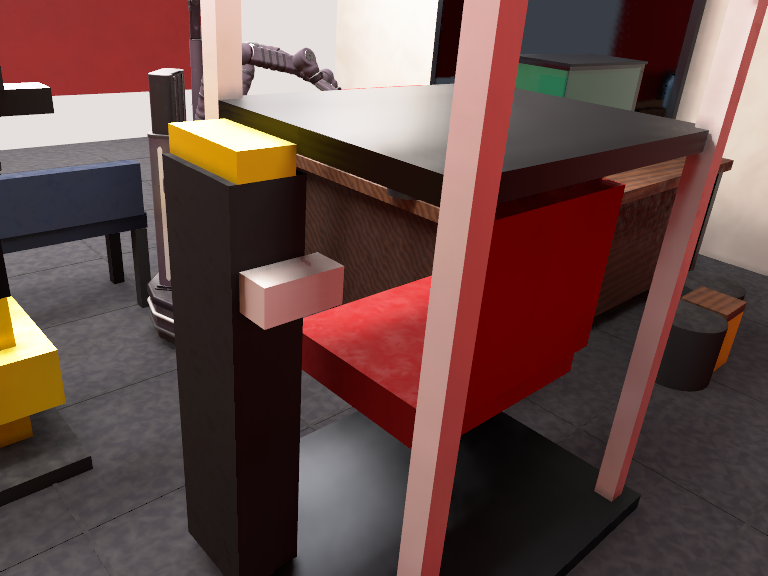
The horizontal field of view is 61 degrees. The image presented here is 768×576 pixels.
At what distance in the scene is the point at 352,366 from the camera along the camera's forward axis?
5.945ft

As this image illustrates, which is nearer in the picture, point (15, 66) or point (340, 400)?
point (340, 400)

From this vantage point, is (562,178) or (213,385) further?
(213,385)

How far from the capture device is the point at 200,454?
1.809 m

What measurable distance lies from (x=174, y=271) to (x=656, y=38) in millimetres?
4310

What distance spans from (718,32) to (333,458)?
156.74 inches

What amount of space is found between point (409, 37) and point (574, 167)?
18.315 ft

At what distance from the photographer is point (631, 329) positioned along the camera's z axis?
3654mm

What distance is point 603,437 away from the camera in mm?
2726

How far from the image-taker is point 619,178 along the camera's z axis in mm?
3298

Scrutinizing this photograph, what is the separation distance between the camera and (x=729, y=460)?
2.650 m

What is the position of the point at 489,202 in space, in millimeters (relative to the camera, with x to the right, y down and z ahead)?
(184, -149, 1128)

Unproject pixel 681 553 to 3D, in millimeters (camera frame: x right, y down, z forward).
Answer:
(999, 892, 2177)

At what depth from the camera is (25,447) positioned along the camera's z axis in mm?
2316

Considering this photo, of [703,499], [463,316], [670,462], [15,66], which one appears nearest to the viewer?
[463,316]

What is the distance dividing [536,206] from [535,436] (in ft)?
4.393

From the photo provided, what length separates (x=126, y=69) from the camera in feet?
29.657

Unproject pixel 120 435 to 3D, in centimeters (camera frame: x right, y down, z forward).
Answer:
(-101.8, 57.0, 250.5)

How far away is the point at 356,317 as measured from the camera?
207.8cm

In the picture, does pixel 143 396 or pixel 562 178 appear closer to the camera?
pixel 562 178

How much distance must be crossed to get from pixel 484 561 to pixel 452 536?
0.131m

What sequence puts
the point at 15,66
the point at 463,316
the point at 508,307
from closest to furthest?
1. the point at 463,316
2. the point at 508,307
3. the point at 15,66

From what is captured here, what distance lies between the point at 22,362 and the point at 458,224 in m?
1.710
